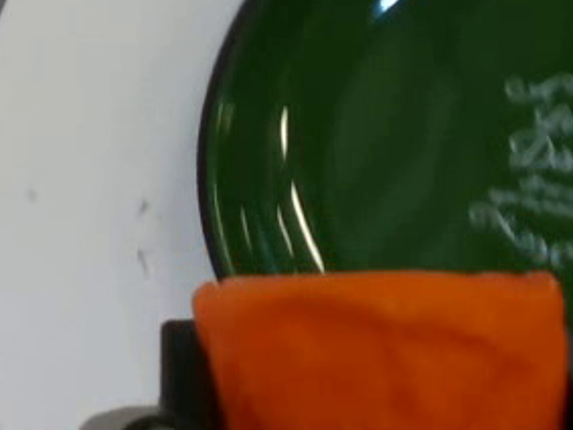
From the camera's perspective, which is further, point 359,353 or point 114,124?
point 114,124

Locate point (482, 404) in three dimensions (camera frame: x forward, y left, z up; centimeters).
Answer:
(16.3, -2.5, -2.4)

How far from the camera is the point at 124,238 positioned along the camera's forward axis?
447 mm

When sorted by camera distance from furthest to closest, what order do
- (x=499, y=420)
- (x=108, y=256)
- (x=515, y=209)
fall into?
(x=108, y=256) > (x=515, y=209) > (x=499, y=420)

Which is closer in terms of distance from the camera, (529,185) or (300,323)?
(300,323)

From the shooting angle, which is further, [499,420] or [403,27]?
[403,27]

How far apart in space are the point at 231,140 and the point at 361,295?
25.1cm

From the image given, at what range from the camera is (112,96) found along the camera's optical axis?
1.508ft

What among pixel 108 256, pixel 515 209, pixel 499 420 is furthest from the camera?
pixel 108 256

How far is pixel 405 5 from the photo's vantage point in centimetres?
42.7

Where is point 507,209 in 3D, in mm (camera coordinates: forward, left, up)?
(412, -71, 2)

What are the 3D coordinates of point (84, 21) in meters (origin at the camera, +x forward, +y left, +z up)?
(0.469, 0.078, 0.075)

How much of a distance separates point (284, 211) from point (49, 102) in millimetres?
109

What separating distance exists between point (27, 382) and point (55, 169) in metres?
0.081

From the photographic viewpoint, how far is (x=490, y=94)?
0.419m

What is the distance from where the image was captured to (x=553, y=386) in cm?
16.4

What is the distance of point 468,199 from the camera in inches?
16.35

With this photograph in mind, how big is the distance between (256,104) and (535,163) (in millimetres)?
93

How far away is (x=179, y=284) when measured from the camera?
0.438m

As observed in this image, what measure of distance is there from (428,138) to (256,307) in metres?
0.259

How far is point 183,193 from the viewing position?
0.445 meters

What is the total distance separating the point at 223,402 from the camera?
0.546ft
